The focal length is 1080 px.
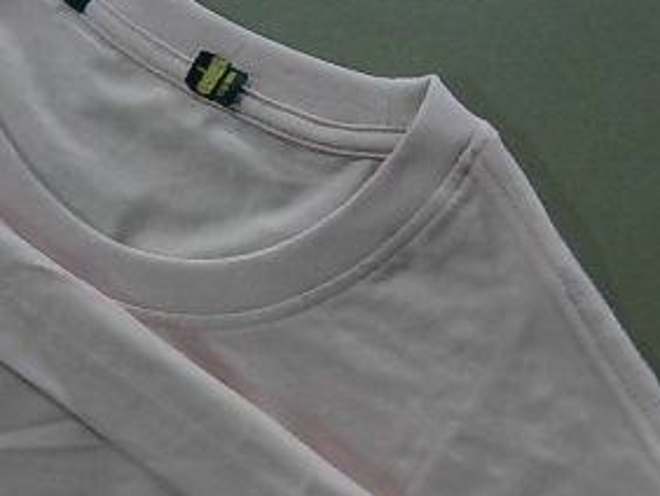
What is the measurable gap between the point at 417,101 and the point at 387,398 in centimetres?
8.6

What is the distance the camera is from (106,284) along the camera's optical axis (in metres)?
0.328

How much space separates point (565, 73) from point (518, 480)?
0.378 ft

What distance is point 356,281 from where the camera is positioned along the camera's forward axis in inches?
12.33

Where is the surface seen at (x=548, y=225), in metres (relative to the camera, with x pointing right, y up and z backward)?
(0.062, 0.006, -0.302)

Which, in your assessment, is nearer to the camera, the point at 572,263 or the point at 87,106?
the point at 572,263

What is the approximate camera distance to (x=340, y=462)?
0.312 meters

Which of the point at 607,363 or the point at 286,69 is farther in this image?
the point at 286,69

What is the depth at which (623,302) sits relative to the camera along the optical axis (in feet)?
0.974

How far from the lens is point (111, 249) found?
12.93 inches

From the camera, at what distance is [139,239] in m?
0.327

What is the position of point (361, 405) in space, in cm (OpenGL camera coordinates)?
(0.9, -4.6, -31.1)

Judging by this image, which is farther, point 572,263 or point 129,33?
point 129,33

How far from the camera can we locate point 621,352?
29.6cm

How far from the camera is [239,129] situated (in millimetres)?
323

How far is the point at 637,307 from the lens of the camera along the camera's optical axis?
0.971 feet

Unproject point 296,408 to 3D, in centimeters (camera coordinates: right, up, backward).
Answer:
(-1.0, -4.7, -31.5)

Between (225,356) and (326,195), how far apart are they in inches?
2.21

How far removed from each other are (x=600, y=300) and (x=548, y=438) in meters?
0.041

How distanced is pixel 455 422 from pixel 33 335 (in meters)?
0.130

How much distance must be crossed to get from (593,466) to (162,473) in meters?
0.125
